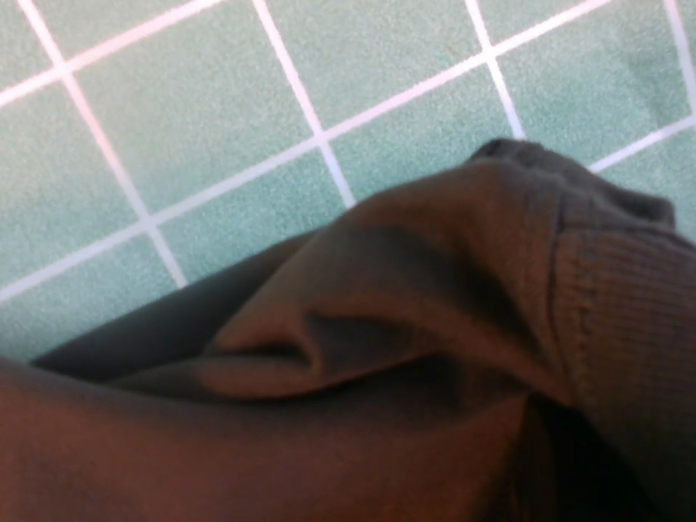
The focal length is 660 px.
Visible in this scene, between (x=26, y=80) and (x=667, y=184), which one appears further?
(x=667, y=184)

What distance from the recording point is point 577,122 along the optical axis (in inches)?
6.87

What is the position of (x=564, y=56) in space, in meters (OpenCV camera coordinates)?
(0.055, -0.052, 0.170)

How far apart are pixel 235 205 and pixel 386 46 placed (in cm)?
5.4

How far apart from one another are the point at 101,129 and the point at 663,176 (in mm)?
146

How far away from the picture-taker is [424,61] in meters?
0.165

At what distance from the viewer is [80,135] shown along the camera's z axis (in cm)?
15.3

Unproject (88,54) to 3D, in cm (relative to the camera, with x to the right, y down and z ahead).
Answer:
(-5.9, -4.7, 15.0)

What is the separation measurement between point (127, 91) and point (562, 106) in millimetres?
109

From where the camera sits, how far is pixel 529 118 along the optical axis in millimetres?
172

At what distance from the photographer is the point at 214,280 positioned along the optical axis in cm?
16.1

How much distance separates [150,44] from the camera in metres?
0.152

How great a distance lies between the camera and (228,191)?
0.531 feet

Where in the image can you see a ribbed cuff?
(649, 305)

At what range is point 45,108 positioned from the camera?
0.151 m

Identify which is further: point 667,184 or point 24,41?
point 667,184

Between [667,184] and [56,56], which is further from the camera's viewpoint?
[667,184]
